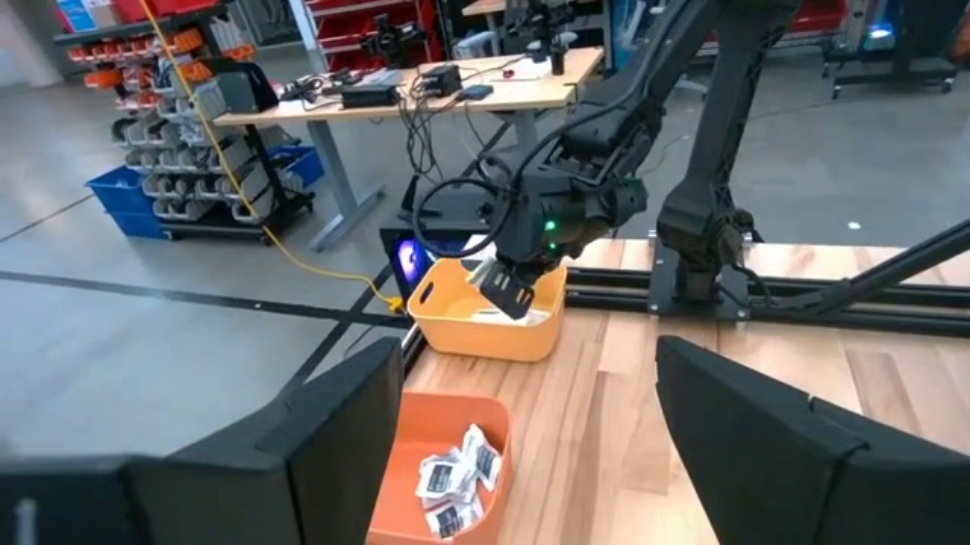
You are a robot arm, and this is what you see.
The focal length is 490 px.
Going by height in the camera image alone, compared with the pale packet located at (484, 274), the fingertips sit lower.
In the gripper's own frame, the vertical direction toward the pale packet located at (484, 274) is down.
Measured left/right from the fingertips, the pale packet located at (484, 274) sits 1.7 cm to the left.
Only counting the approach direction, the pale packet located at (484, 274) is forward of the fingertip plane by 39.2 cm.
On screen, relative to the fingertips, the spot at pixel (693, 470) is lower.
